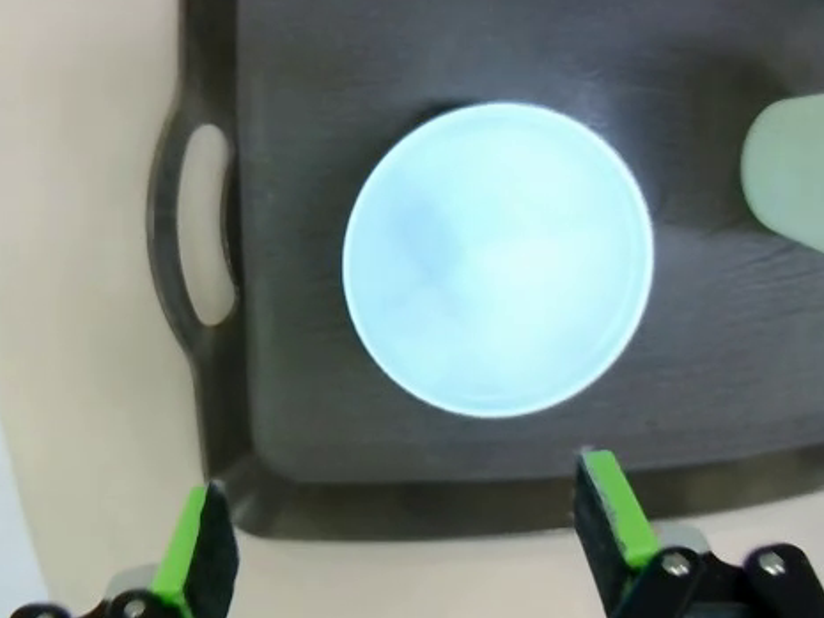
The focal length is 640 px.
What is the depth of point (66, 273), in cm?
26.8
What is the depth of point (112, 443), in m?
0.285
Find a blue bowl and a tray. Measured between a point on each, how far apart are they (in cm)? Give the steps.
Blue bowl: at (498, 248), depth ≈ 27.1 cm
Tray: at (357, 7), depth ≈ 25.7 cm
Difference in the image plane ≈ 11.8 cm
Depth difference = 27.1 − 25.7 = 1.4 cm
Distance = √(difference in the image plane² + depth difference²) = √(11.8² + 1.4²) = 11.9 cm
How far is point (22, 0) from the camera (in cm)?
24.2
